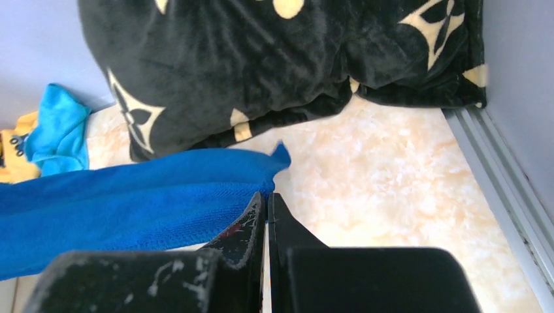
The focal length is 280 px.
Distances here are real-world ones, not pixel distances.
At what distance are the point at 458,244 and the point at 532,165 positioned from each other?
16.9cm

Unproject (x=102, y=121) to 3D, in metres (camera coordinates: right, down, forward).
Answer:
(-0.441, -0.093, 0.705)

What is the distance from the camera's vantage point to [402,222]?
1.364 ft

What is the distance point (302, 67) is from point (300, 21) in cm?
6.5

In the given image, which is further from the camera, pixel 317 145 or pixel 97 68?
pixel 97 68

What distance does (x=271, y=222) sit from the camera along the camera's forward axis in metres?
0.10

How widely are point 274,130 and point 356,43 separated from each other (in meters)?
0.21

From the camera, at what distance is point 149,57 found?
406 millimetres

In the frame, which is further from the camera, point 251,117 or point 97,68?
point 97,68

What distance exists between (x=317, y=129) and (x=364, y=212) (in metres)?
0.17

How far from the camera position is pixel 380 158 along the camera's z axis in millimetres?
460

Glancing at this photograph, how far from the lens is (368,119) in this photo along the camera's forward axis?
0.49m

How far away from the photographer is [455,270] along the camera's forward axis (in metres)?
0.03

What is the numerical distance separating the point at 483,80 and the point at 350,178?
27.6cm

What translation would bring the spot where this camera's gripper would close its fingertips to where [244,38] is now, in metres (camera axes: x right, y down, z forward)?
(-0.042, -0.186, 0.238)

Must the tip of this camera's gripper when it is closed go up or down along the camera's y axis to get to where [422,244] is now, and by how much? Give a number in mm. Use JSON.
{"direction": "down", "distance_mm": 102}

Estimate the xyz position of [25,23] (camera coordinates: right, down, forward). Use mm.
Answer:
(-480, -258, 532)

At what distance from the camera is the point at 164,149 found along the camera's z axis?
0.53m

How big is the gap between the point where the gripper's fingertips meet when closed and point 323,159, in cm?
35.0

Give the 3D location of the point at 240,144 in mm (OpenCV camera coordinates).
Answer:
(-72, -27, 551)

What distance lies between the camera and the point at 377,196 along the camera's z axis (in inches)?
17.30

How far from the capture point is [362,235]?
426mm

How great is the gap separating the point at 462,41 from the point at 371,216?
30.6 centimetres

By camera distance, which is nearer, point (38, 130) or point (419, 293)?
point (419, 293)

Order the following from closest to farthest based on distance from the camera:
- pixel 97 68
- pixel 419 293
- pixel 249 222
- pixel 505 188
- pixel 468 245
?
pixel 419 293 < pixel 249 222 < pixel 468 245 < pixel 505 188 < pixel 97 68

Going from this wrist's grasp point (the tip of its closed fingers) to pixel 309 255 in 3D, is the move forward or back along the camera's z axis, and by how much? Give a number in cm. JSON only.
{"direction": "back", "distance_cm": 11.6}

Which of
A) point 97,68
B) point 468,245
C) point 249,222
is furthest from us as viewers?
point 97,68
